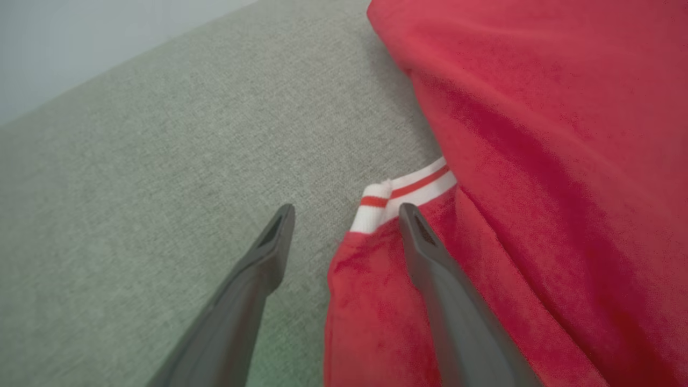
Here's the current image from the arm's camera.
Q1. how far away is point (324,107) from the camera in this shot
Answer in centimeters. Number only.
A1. 14.7

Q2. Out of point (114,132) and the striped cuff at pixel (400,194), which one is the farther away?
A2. point (114,132)

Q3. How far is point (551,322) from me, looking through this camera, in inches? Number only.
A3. 3.3

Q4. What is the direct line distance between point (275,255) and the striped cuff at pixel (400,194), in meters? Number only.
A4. 0.063

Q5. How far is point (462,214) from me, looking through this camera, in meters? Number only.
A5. 0.105

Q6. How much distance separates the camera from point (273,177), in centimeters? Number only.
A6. 12.6

